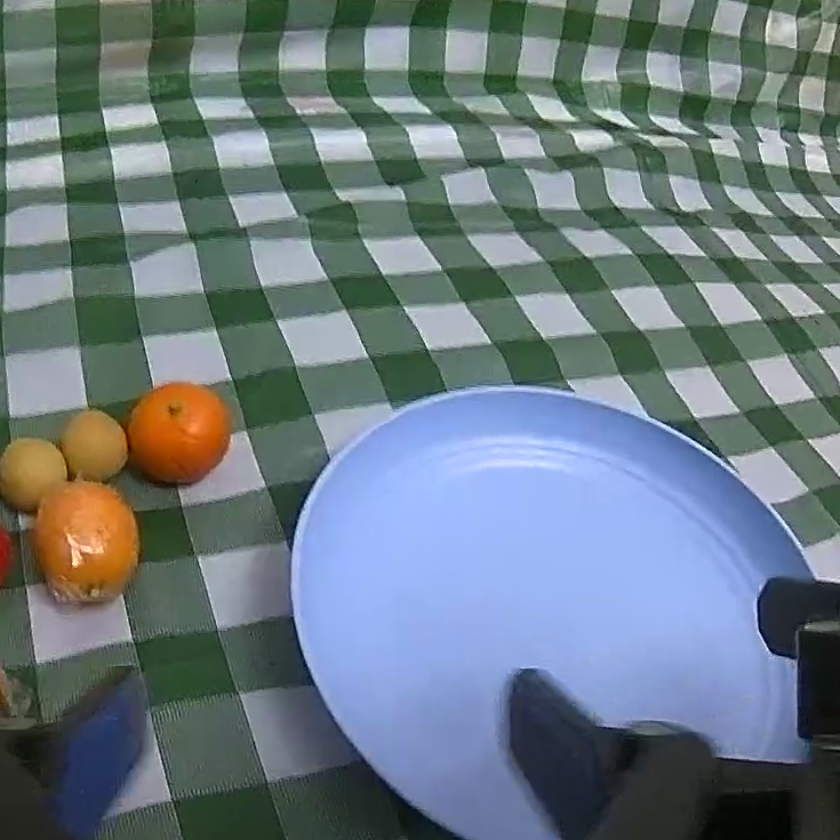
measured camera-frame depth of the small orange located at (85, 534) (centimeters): 26
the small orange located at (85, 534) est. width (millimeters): 35
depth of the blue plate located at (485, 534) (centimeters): 31
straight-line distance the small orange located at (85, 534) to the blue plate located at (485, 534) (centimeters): 14
